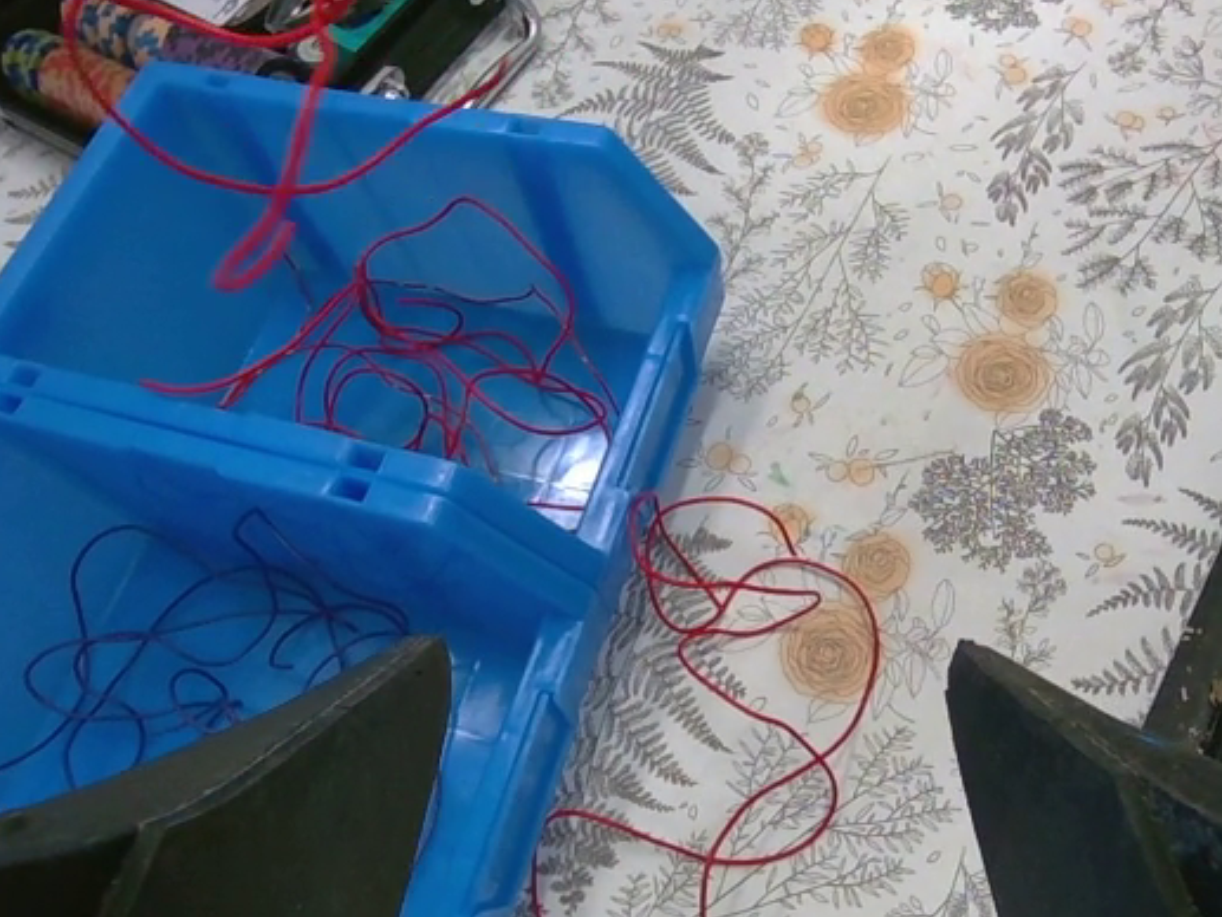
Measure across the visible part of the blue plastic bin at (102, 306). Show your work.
Actual size ≈ 24.9 cm
Edge pixels: (71, 177), (692, 393)
Size in pixels = √((692 - 71)² + (393 - 177)²) = 657 px
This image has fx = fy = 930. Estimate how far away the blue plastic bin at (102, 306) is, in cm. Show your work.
Distance = focal length · actual size / size in pixels = 930 · 24.9 / 657 = 35.2 cm
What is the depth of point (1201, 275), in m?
0.412
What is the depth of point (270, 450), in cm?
29.2
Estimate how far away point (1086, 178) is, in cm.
43.9
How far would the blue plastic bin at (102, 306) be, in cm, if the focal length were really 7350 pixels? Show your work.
Distance = focal length · actual size / size in pixels = 7350 · 24.9 / 657 = 278.6 cm
